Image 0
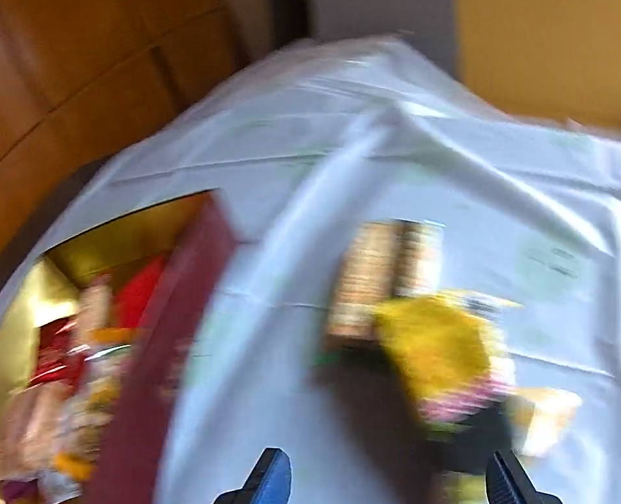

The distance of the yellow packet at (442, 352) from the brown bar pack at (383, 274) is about 3 in.
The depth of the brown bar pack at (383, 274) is 9 in.
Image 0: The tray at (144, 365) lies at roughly 7 in from the camera.
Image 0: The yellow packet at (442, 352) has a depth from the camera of 6 in.
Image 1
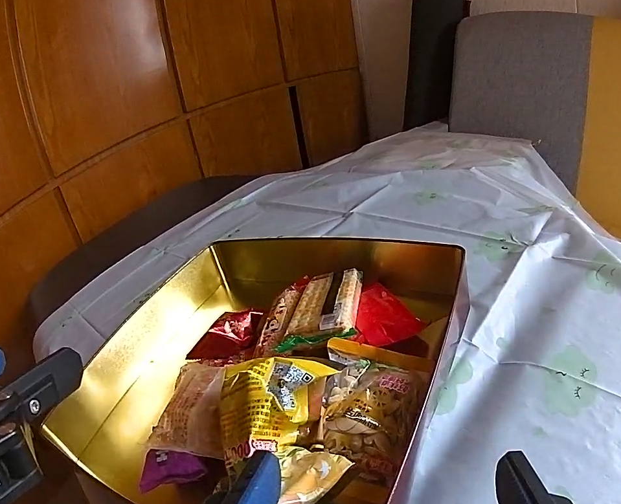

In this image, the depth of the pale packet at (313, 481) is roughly 7 in.
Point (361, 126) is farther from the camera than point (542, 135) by 28 in.
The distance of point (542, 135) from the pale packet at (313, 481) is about 38 in.
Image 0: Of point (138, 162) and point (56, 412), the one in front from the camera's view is point (56, 412).
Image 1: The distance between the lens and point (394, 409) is 8 in.
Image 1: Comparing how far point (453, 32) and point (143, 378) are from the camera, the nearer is point (143, 378).
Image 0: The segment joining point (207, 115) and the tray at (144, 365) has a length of 22 in.
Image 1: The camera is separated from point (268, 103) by 48 in.
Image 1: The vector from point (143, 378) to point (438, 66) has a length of 44 in.
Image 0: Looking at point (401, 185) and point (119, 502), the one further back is point (401, 185).
